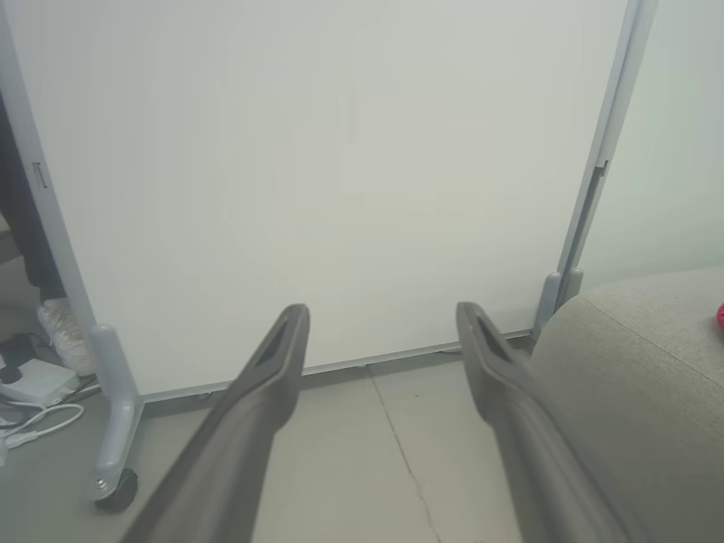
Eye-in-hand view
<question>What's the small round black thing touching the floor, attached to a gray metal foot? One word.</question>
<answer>Wheel</answer>
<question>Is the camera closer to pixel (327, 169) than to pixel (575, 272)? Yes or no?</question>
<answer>yes</answer>
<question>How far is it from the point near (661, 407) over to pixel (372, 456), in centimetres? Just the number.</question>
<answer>48.1</answer>
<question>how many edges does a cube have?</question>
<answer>12 edges</answer>
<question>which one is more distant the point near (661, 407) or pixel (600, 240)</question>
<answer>pixel (600, 240)</answer>
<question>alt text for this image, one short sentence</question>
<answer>Two gray gripper fingers point toward a large white panel on a wheeled stand in a room with a gray floor.</answer>
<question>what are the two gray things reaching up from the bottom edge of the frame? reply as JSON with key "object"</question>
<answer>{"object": "gripper fingers"}</answer>
